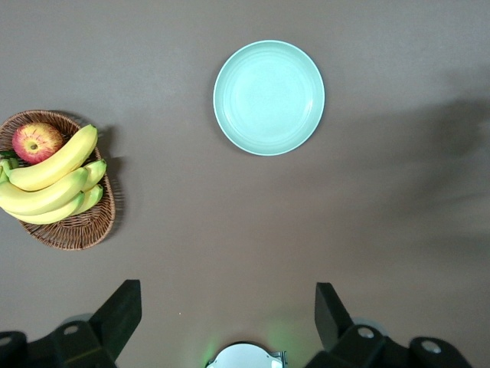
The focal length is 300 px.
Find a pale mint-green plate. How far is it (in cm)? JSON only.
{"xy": [269, 90], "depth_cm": 54.4}
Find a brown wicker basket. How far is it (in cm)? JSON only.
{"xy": [84, 230], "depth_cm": 60.8}
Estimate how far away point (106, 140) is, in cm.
57.1
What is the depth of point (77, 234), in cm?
60.7
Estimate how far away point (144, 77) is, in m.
0.540
